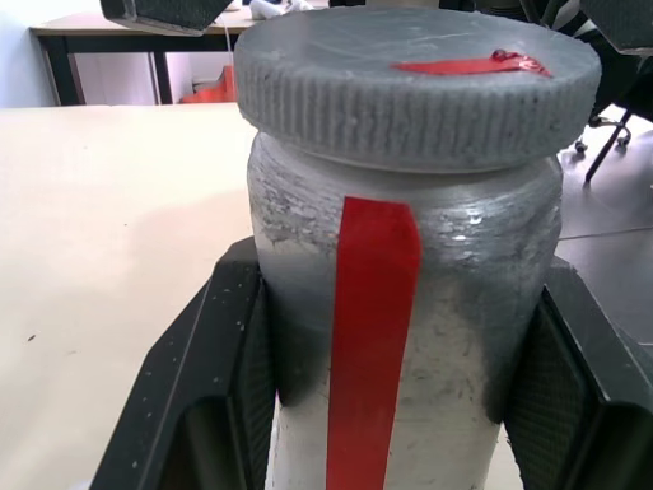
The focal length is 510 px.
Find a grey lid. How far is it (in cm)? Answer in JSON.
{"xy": [367, 121], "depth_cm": 5.3}
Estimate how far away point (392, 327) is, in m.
0.06
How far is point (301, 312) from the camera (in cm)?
6.7
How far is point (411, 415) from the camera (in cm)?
6.9
